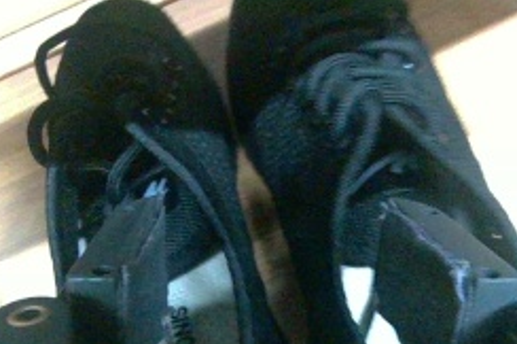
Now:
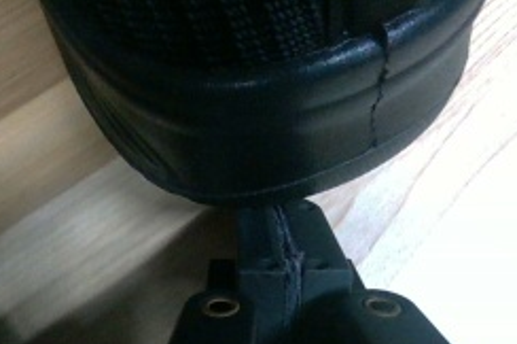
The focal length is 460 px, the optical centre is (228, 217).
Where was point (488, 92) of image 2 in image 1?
out of view
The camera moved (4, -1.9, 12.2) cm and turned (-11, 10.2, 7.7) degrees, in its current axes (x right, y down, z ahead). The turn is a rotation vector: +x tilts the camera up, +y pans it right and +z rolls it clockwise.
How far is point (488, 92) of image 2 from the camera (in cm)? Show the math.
In image 1: out of view, so can't triangulate
Depth by eye ≈ 12.2 cm
